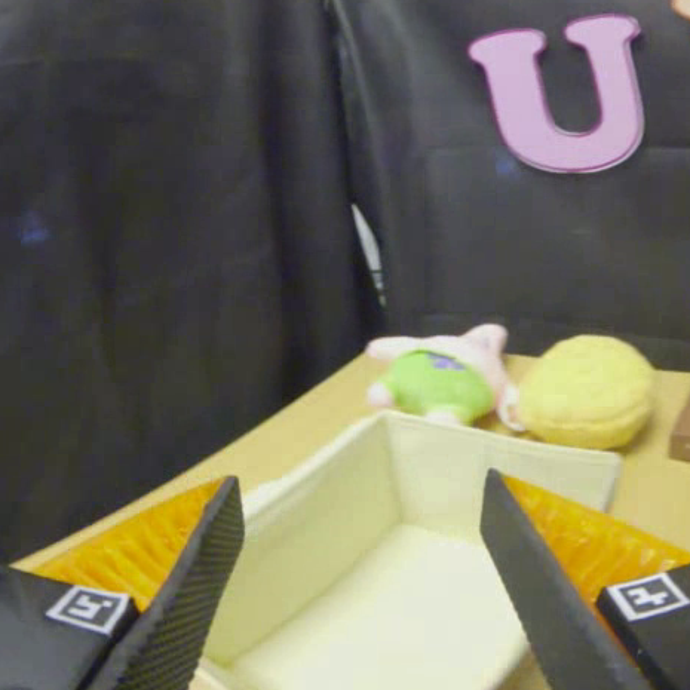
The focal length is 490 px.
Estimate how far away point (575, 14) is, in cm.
65.0
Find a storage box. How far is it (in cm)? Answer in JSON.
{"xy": [370, 634], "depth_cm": 29.0}
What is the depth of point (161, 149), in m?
0.671
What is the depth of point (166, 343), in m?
0.704
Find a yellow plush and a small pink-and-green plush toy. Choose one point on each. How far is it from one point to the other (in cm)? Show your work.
Yellow plush: pixel (586, 385), depth ≈ 48.2 cm
Small pink-and-green plush toy: pixel (448, 382), depth ≈ 57.8 cm
Offset in the image plane ≈ 13.9 cm
Depth offset = 57.8 − 48.2 = 9.6 cm
Total distance = √(offset in the image plane² + depth offset²) = √(13.9² + 9.6²) = 16.9 cm
